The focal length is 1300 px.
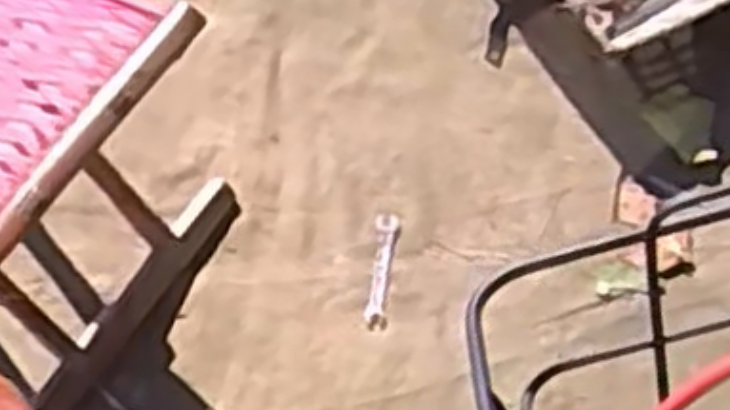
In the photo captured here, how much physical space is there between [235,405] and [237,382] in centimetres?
2.2

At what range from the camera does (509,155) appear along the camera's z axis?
131.4cm

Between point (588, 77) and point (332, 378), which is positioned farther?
point (588, 77)

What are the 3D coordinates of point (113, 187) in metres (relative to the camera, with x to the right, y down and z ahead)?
(-0.244, -0.016, 1.267)

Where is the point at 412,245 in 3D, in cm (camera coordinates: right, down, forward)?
(4.7, 3.9, 127.8)

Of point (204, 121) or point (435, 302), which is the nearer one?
point (435, 302)

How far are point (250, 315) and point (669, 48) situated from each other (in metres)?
0.503

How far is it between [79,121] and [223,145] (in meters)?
0.327

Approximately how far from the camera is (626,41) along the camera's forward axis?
126.6 cm

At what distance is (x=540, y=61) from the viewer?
1355 mm

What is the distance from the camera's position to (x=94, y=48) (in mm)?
1066

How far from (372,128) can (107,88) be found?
1.226 feet

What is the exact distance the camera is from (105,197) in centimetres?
126.3

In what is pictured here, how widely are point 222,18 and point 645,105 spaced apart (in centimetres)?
45.8

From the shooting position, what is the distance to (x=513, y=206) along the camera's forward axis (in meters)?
1.285

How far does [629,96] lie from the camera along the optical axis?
4.361 ft

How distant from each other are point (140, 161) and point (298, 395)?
304 millimetres

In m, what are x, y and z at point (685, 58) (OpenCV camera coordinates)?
(0.326, -0.149, 1.330)

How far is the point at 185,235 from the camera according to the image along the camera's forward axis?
128.1 centimetres

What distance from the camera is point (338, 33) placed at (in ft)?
4.598
